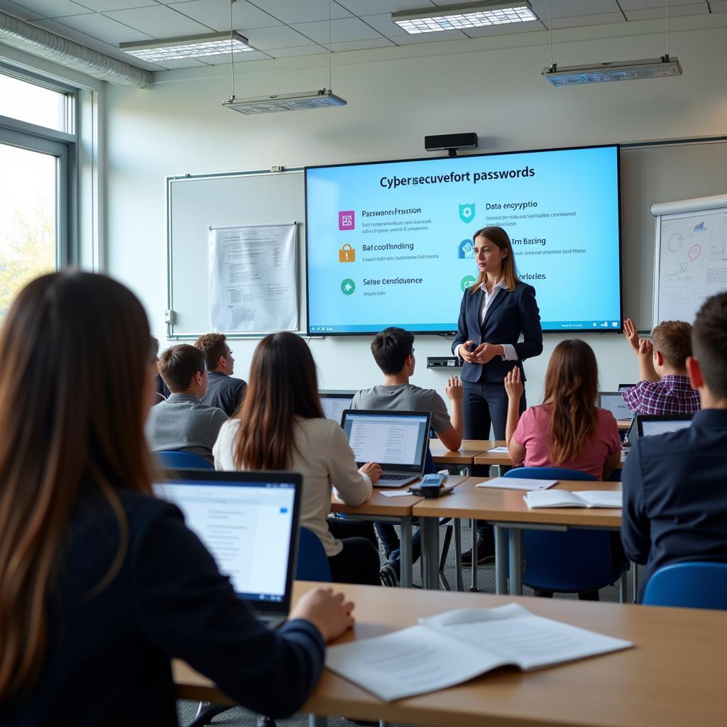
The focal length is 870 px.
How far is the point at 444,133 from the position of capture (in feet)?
21.6

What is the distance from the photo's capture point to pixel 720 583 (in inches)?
67.2

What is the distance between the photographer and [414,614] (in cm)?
159

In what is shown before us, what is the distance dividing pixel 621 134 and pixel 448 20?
57.3 inches

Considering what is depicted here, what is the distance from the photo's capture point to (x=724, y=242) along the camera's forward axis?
5.65 meters

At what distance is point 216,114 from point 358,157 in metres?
1.35

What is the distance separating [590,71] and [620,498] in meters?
3.47

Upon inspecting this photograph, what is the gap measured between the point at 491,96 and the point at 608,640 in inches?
222

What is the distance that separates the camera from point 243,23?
246 inches

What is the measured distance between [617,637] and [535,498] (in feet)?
4.30

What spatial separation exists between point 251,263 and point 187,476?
5692 mm

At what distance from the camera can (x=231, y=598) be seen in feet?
3.52

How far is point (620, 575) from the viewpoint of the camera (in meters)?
3.14

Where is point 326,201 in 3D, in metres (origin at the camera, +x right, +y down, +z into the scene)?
(-0.30, -1.28, 6.91)

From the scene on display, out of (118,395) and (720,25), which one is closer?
(118,395)

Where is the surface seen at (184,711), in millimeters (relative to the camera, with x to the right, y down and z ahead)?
(-655, 1270, 3182)

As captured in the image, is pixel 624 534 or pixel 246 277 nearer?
pixel 624 534

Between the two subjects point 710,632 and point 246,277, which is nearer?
point 710,632

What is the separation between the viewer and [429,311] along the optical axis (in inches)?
261

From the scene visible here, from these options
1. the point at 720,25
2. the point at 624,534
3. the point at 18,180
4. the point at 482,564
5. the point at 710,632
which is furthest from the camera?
the point at 18,180

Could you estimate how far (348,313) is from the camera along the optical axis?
22.6 feet

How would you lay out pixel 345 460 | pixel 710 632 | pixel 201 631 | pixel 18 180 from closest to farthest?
pixel 201 631
pixel 710 632
pixel 345 460
pixel 18 180

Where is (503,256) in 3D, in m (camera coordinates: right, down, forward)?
(0.81, -0.62, 5.07)
